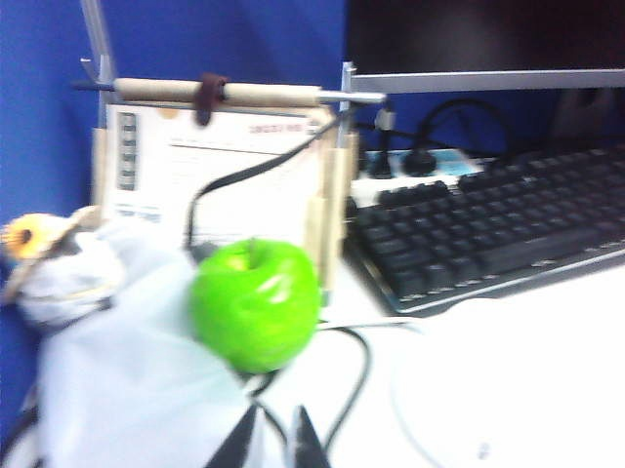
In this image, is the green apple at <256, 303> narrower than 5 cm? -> No
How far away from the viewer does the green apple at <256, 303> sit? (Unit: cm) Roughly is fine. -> 24
